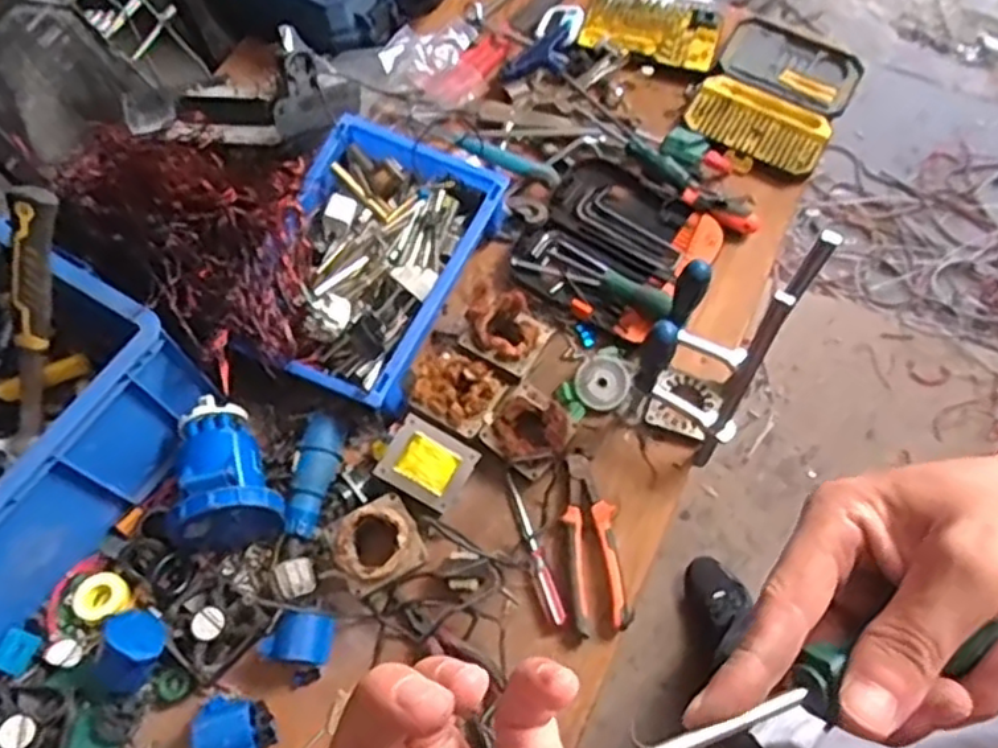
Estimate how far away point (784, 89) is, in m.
1.058
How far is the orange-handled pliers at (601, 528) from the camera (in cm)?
83.2
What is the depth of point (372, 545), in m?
0.775
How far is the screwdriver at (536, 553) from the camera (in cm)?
83.0
